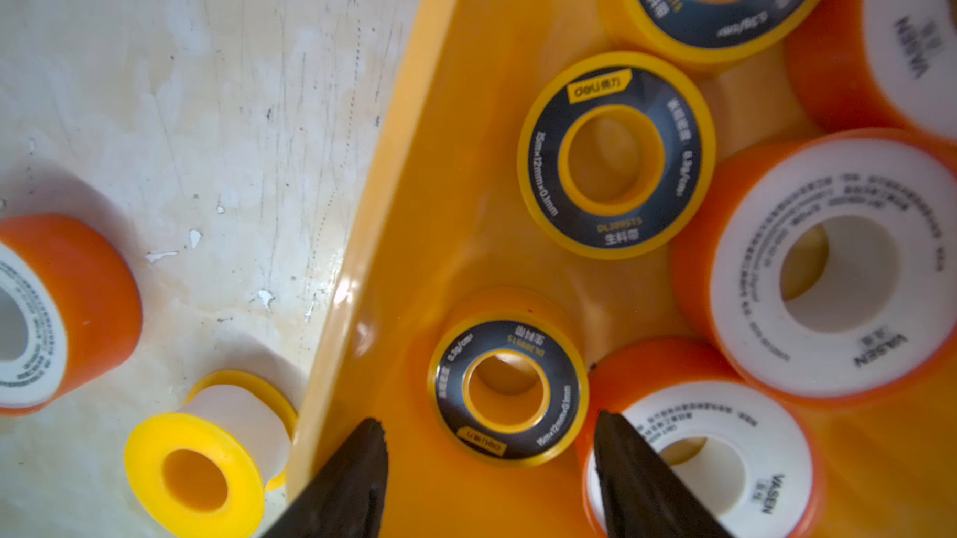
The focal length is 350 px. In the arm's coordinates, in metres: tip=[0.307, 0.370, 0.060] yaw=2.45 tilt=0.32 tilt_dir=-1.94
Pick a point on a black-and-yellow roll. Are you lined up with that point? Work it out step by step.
Black-and-yellow roll: pixel (508, 374)
Going straight down, the gripper lands at: (504, 360)
Error right in the image ≈ 0.002 m
Error up in the image ≈ -0.007 m
Image right, in the arm's axes = (cos(yaw), sin(yaw)) = (cos(2.45), sin(2.45)) = (-0.770, 0.638)
Image up, in the arm's axes = (-sin(yaw), cos(yaw)) = (-0.638, -0.770)
Move = error right × image right + error up × image up = 0.002 × (-0.770, 0.638) + (-0.007) × (-0.638, -0.770) = (0.003, 0.007) m
Target = tip + move = (0.307, 0.370) + (0.003, 0.007) = (0.310, 0.377) m
Length of the move = √(0.003² + 0.007²) = 0.008 m
Lined up (within 0.02 m)? 0.008 < 0.02, so yes
